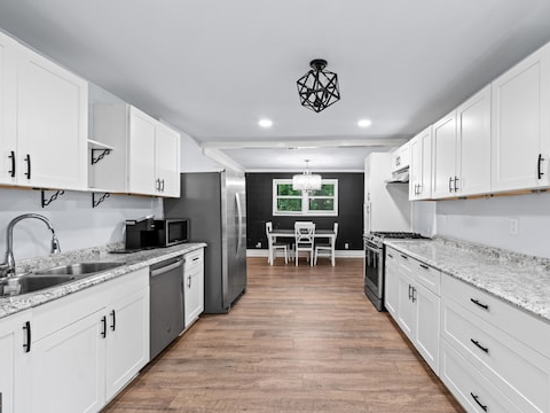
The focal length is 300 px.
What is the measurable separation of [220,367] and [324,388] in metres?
0.87

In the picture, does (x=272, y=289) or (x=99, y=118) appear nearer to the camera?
(x=99, y=118)

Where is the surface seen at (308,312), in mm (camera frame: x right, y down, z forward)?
(435, 1312, 3719)

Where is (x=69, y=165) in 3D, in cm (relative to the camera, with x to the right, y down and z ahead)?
(-130, -26, 210)

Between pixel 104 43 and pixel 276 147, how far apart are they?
314 centimetres

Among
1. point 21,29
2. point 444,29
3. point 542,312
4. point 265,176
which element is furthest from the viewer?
point 265,176

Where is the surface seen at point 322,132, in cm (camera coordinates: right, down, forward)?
(72, -110, 444)

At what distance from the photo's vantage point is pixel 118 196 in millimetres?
3170

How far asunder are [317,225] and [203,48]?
6442 mm

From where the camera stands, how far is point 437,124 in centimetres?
287

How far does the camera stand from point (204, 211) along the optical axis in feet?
12.3

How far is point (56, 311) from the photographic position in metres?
1.65

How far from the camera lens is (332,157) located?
641cm

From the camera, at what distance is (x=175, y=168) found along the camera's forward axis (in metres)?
3.58

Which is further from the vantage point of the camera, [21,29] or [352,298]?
[352,298]

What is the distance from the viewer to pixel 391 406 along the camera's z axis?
191 centimetres

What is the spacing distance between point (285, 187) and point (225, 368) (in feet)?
20.5

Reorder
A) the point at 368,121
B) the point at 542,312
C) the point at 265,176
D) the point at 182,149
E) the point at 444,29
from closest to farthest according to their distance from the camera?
the point at 542,312 → the point at 444,29 → the point at 368,121 → the point at 182,149 → the point at 265,176

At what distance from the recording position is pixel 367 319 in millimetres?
3421

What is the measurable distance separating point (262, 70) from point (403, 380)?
2701 millimetres

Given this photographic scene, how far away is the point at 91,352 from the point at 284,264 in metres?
5.31

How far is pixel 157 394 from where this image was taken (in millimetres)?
2212

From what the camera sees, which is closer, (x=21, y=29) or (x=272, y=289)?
(x=21, y=29)
